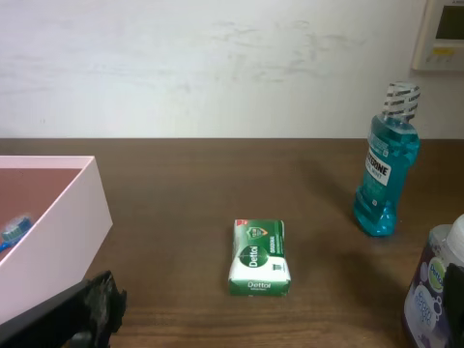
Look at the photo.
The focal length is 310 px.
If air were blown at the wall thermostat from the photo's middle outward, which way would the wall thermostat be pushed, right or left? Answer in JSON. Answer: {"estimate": "right"}
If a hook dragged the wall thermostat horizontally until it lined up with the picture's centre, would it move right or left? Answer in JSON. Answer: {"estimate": "left"}
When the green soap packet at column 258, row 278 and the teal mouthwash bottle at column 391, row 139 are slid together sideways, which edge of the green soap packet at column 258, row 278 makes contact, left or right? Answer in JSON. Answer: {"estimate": "right"}
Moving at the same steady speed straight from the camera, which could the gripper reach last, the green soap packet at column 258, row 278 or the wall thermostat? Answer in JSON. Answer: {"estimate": "the wall thermostat"}
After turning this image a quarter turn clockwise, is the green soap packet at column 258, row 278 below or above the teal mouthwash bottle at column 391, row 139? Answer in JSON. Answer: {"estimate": "above"}
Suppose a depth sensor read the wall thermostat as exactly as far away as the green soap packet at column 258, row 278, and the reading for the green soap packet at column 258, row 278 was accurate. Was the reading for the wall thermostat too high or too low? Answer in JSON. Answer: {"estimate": "too low"}
